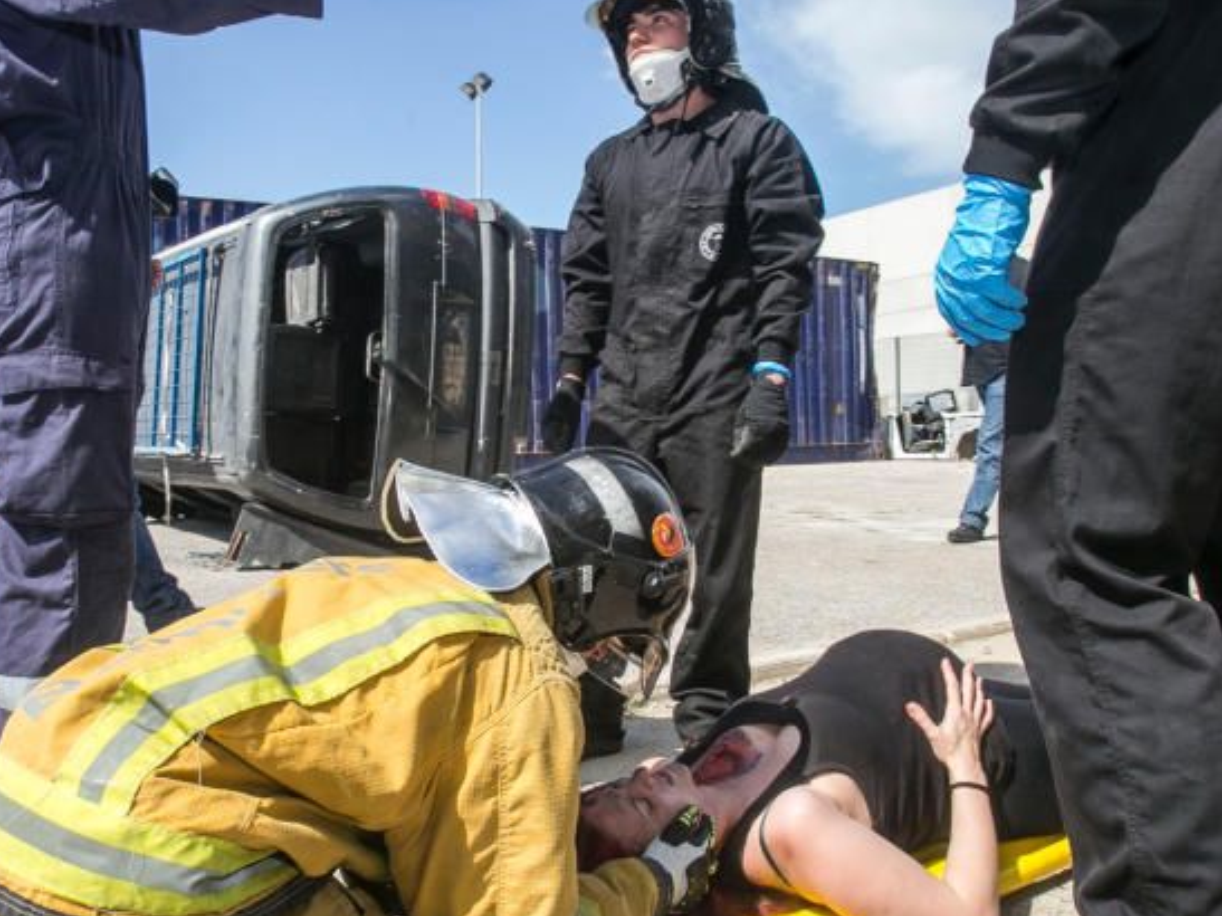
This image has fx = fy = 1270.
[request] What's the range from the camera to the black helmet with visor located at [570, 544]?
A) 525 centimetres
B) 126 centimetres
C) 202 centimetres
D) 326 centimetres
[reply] B
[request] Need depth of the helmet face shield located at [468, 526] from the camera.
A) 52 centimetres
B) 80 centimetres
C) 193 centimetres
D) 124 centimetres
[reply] D
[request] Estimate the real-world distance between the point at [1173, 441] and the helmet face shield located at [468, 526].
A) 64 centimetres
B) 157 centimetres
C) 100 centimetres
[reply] A
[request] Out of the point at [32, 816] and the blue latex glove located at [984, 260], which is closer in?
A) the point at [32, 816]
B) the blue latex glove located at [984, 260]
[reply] A
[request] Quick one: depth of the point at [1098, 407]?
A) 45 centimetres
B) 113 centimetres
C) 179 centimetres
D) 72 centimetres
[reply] B
